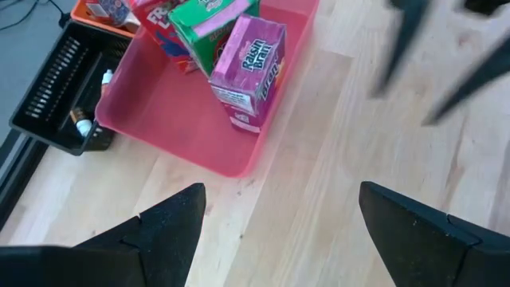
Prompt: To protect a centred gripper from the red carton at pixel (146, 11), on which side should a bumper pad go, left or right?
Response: left

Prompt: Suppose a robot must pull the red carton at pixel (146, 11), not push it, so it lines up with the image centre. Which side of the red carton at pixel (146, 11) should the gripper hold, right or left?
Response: right

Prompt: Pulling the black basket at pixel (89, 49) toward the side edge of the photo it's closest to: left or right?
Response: left

